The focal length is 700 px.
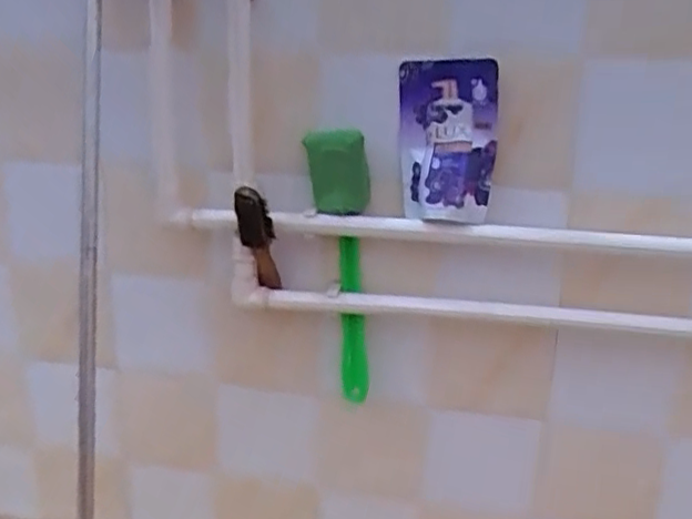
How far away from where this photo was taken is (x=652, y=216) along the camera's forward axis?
0.778m

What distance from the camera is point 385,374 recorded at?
88.3 cm

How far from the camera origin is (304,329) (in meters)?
0.881

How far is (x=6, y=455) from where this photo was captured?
1003 millimetres

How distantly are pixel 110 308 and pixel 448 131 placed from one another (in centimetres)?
49.5

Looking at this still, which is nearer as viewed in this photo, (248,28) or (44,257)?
(248,28)

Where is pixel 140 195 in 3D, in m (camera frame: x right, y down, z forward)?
(-0.249, -0.077, 0.849)

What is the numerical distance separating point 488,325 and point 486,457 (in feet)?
0.648

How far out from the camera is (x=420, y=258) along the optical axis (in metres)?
0.821

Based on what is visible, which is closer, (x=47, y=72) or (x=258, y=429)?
(x=47, y=72)

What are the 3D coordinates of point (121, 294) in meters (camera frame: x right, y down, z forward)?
(-0.294, 0.046, 0.919)

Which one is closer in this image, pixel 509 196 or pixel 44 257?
pixel 509 196

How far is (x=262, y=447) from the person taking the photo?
3.245ft

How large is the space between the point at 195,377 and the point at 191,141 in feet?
1.072

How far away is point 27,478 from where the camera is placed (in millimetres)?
1014

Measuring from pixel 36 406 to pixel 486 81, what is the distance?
745 mm

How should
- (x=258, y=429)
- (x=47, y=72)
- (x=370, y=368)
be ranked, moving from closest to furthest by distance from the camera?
(x=47, y=72)
(x=370, y=368)
(x=258, y=429)

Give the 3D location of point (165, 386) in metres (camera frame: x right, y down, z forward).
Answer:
(-0.248, 0.175, 0.967)

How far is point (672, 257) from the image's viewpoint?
786 mm

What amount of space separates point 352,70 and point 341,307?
28.5 cm

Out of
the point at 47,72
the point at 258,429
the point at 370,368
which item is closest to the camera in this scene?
the point at 47,72

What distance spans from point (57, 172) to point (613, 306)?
2.185ft

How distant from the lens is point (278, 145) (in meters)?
0.845
